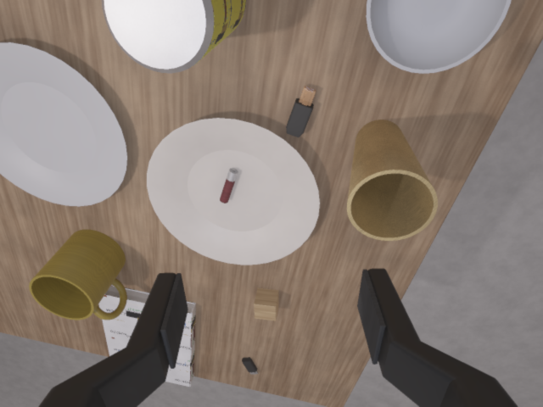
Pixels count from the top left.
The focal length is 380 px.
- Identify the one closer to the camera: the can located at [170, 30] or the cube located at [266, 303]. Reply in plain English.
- The can is closest.
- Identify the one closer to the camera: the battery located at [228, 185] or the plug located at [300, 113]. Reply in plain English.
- The plug is closest.
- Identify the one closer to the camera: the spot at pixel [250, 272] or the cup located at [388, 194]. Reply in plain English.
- The cup located at [388, 194] is closest.
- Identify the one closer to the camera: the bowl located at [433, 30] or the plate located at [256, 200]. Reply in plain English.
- The bowl is closest.
